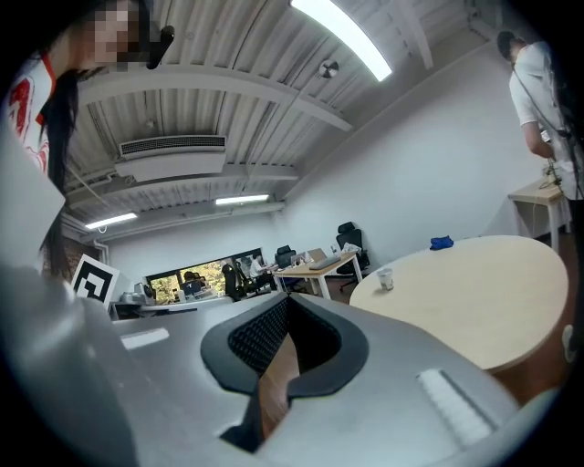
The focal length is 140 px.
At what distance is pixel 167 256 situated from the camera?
258.1 cm

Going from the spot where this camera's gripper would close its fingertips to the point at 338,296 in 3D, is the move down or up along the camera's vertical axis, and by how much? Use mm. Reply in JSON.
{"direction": "down", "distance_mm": 1019}

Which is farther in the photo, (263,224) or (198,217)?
(263,224)

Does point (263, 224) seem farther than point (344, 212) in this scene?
Yes

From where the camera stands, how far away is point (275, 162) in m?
2.61

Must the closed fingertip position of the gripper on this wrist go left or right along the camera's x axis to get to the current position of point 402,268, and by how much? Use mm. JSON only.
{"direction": "right", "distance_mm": 608}

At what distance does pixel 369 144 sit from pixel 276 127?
1366mm

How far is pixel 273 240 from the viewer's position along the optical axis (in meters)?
4.09

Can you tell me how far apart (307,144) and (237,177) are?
142.9 centimetres

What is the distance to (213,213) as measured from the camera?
2.81m

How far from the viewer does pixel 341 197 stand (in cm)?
232.7

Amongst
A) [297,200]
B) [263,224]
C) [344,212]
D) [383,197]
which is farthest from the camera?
[263,224]

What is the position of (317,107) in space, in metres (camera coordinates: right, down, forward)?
(0.277, -1.432, 1.271)

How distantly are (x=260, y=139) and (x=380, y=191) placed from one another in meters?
1.95

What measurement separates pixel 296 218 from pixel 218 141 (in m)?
2.49

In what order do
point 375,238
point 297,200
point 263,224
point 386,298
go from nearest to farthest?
point 386,298
point 375,238
point 297,200
point 263,224

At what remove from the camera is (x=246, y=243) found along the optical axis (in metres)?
3.68

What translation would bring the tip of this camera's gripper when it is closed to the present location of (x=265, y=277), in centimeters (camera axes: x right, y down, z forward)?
(-61.9, 105.6, 288.1)

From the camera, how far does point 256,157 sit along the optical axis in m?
2.25

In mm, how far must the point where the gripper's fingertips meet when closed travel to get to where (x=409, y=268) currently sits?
794

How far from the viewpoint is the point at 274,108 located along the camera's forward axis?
4.435 feet

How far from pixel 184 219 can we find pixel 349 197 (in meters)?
3.23

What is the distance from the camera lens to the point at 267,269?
2964 mm

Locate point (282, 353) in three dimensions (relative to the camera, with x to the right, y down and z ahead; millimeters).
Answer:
(-109, 1239, 1081)

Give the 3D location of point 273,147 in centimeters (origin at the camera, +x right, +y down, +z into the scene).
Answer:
(-34.9, -142.7, 215.4)

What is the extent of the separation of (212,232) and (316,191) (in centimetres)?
278.2
